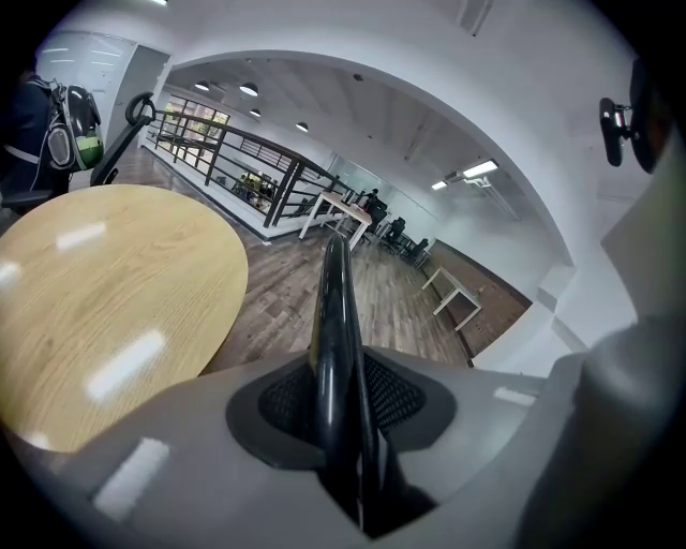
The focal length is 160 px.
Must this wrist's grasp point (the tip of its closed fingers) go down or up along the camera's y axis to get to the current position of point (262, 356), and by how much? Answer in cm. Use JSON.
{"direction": "down", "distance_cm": 43.1}

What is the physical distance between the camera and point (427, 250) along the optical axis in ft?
19.346

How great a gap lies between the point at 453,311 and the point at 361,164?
5784 mm

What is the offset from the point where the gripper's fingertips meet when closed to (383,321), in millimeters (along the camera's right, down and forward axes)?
(513, 524, 1647)

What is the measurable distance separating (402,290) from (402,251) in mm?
3256

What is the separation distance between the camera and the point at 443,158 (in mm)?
3797

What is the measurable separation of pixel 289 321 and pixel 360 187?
611.8 cm

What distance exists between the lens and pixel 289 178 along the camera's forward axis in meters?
1.572

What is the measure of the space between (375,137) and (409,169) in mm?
1795

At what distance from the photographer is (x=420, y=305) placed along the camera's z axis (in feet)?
9.412

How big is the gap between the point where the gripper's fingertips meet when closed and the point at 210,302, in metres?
0.210

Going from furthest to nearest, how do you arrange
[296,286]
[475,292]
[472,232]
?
[472,232], [475,292], [296,286]

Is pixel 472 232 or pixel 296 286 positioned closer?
pixel 296 286

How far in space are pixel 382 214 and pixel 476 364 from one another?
142.07 inches

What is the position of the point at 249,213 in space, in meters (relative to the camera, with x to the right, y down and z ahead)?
(-1.108, -0.715, 1.825)

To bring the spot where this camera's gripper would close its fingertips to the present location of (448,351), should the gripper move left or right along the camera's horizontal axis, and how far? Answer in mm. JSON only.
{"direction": "right", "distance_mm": 1660}

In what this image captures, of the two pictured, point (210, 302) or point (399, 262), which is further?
point (399, 262)

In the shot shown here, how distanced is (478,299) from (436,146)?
4.224 meters

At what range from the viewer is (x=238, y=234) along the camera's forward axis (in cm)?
156.8

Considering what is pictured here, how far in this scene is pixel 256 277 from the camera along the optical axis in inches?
49.59

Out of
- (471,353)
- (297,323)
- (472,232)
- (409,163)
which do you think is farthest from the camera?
(409,163)

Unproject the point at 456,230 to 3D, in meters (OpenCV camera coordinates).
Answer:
(4.178, -1.435, 4.856)

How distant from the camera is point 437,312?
9.583 feet

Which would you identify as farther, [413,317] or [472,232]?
[472,232]

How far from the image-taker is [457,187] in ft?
14.747

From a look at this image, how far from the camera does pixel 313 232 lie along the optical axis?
111.75 inches

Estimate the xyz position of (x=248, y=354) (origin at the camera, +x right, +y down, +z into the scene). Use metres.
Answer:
(-0.491, 0.462, 0.765)
